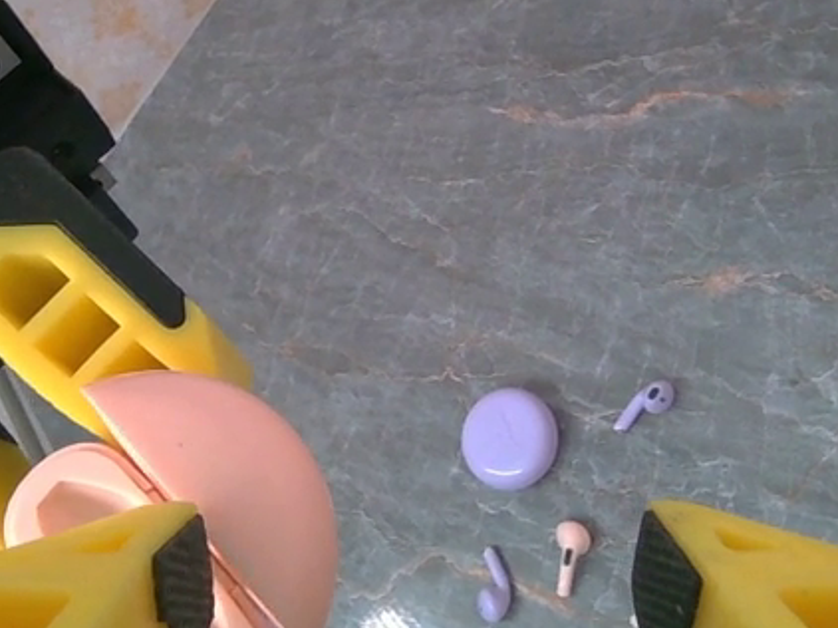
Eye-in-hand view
To slide the pale pink earbud at pixel (572, 553) toward the centre of the photo, which side of it should I push, left or right?
right
Tapping the pale pink earbud at pixel (572, 553) on its right edge sends it which way, away from the centre or toward the centre of the image?
toward the centre
